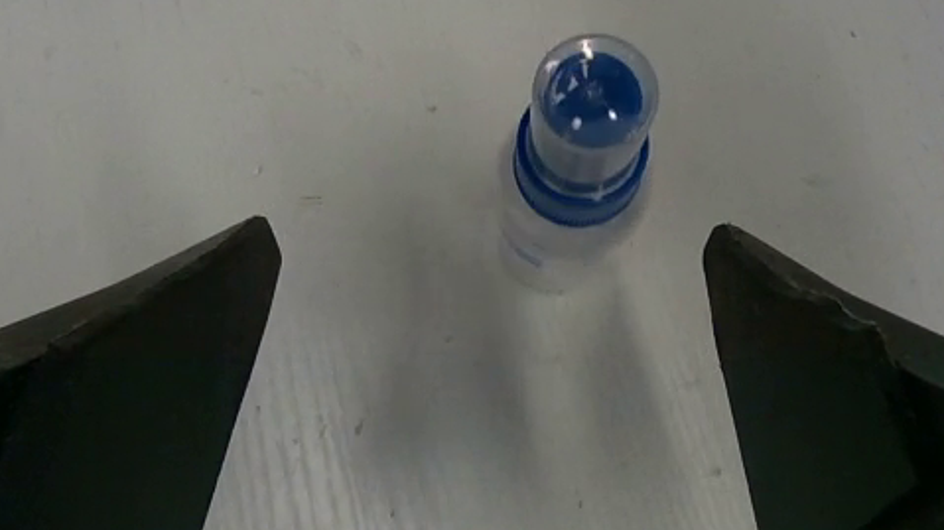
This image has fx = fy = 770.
required lateral move for the blue-capped bottle seen at (x=574, y=164)	right
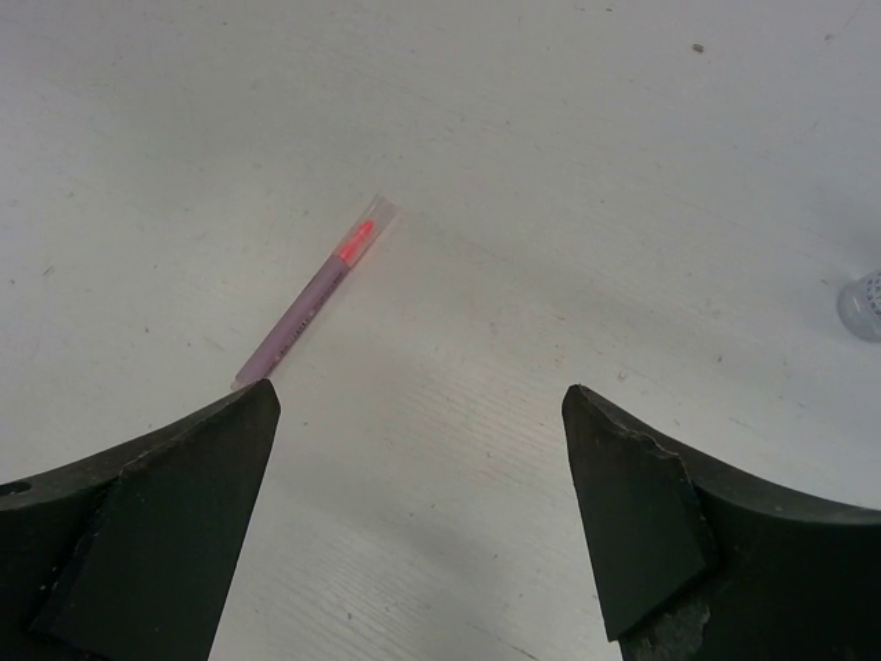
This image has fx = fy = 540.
required lateral move for the marker seen at (x=380, y=212)	left
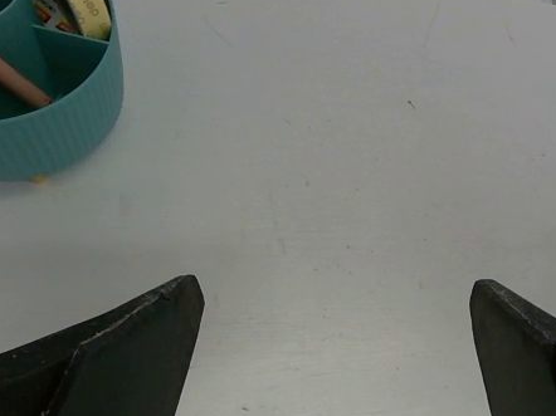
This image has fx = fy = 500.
required lateral move for the round teal organizer seen at (x=10, y=141)	left
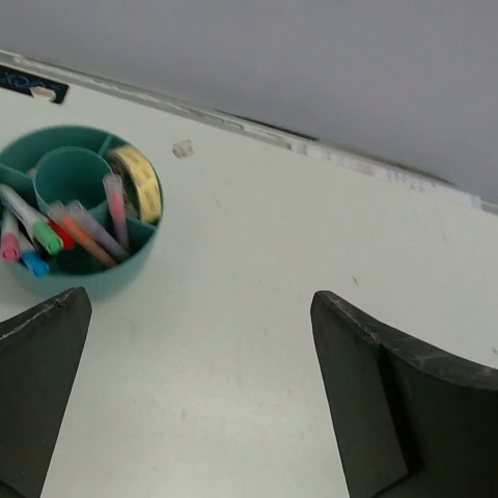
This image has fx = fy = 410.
required lateral move for the green cap seen at (x=49, y=239)	left
